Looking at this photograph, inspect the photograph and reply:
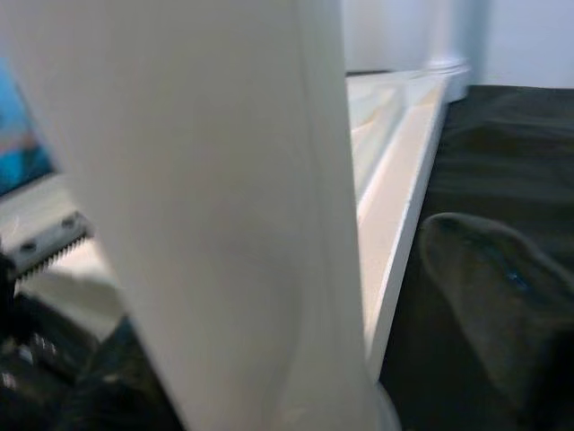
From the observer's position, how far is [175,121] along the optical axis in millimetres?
60

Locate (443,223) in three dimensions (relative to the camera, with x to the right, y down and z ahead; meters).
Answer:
(0.041, 0.003, 0.095)

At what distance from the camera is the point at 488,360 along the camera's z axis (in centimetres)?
7.3

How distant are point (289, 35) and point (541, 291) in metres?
0.062

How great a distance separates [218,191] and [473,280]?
0.053 metres

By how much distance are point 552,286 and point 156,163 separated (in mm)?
72

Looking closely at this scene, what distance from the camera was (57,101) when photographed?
0.056m

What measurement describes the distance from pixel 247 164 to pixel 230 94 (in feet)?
0.038

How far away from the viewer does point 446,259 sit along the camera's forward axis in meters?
0.080

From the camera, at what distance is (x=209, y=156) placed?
0.204 ft

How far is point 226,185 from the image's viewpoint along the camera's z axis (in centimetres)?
6.3

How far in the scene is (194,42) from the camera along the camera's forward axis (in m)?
0.057

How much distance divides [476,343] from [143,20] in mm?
83

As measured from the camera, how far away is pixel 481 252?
75mm

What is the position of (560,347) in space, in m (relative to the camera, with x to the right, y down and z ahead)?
(0.045, 0.022, 0.059)

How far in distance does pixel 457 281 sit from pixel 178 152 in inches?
2.41

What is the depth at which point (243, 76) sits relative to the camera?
0.190 ft

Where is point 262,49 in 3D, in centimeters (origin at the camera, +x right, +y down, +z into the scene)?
(-0.4, -2.6, 5.8)
